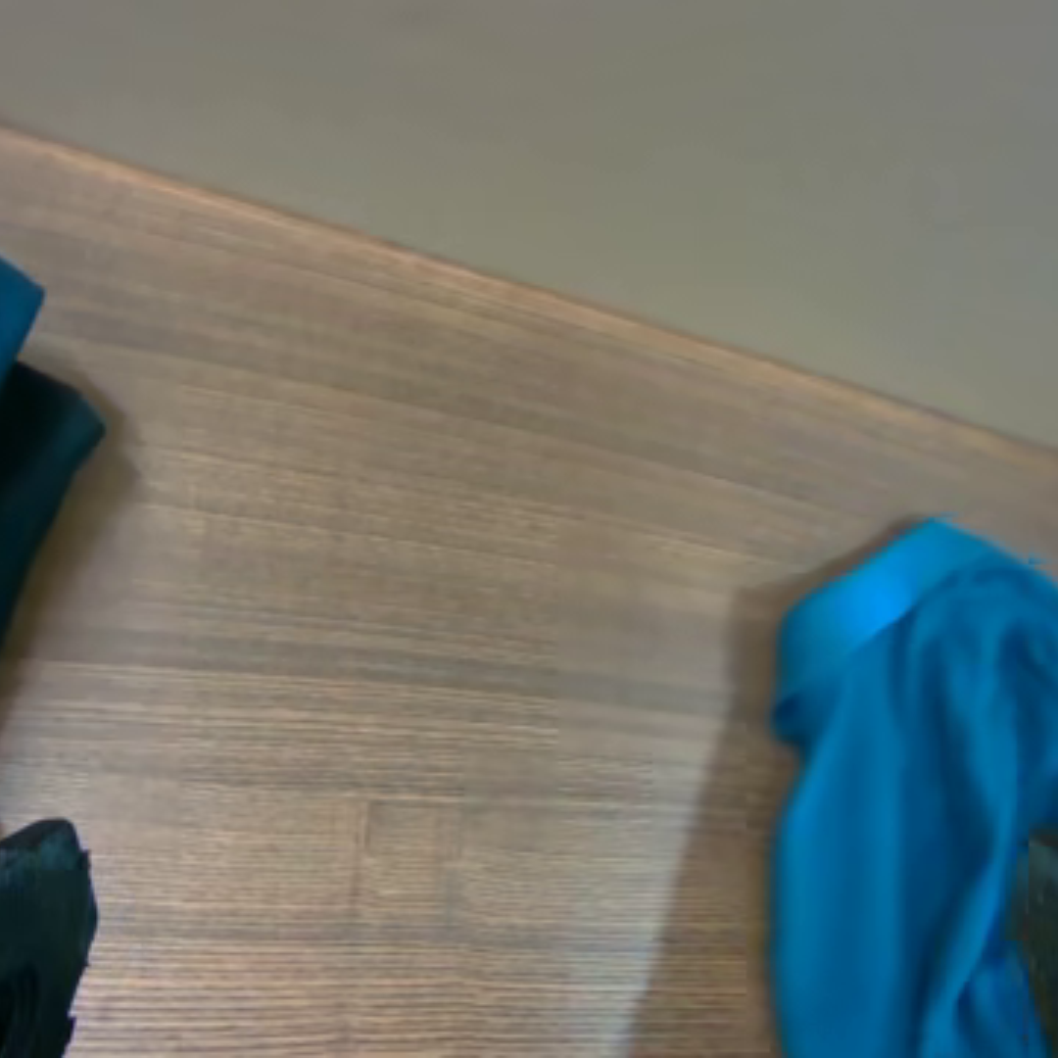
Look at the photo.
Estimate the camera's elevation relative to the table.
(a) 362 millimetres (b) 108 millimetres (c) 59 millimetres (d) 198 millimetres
a

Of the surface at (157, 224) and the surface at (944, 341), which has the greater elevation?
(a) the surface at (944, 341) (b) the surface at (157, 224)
a

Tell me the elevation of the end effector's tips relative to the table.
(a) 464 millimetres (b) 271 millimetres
b

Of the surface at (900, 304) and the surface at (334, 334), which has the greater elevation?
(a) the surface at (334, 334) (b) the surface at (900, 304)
b

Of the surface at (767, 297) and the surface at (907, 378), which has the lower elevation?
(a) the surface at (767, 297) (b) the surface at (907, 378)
b

